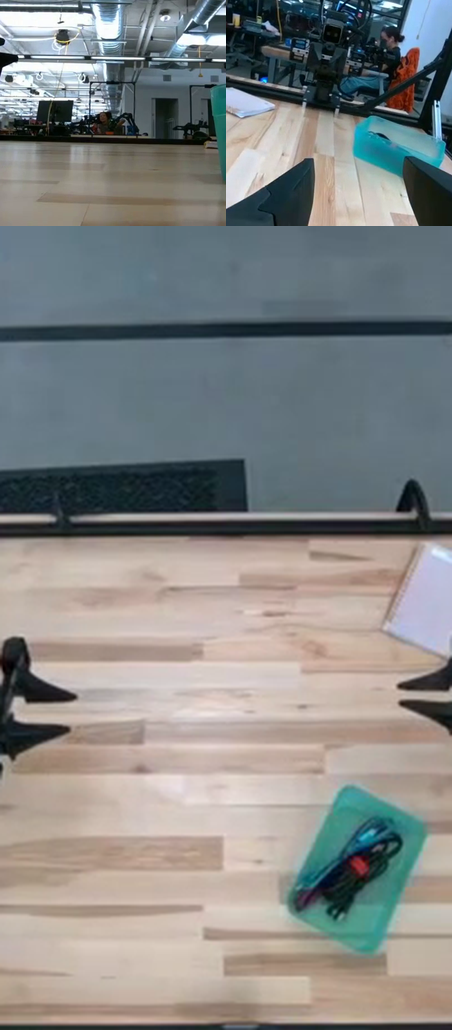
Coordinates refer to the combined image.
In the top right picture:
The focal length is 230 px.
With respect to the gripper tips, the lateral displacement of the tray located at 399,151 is 11.2 centimeters right.
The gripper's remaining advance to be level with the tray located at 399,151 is 31.6 centimeters.
